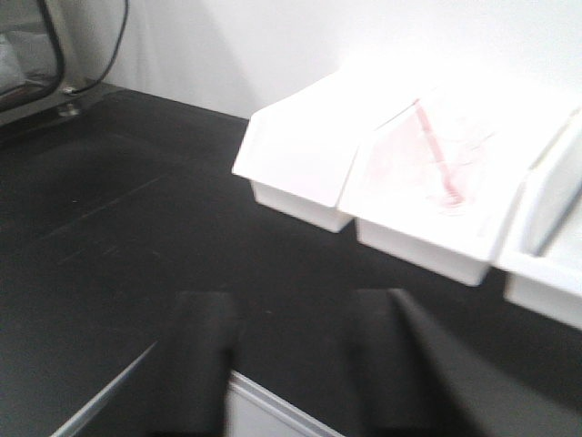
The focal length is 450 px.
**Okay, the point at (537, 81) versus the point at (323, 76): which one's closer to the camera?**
the point at (537, 81)

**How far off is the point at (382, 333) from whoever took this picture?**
93mm

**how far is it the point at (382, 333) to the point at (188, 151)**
709mm

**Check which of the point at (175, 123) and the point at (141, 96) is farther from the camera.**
the point at (141, 96)

